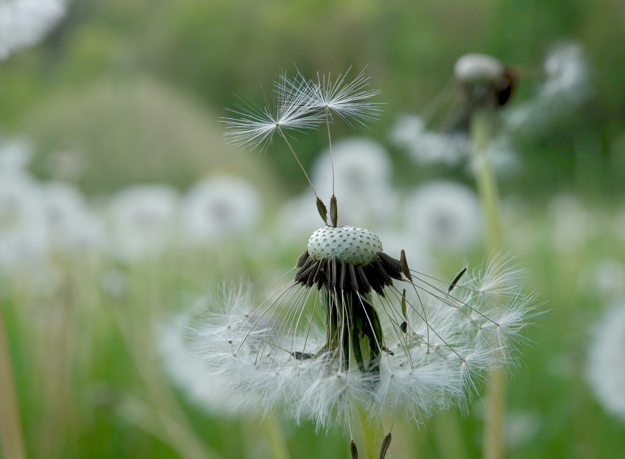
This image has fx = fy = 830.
the out-of-focus white puff at column 143, row 220 width (centimetres): 4
length estimate for the dimpled seed head surface (centimetres): 1
nearer of the dimpled seed head surface and the out-of-focus white puff at column 143, row 220: dimpled seed head surface
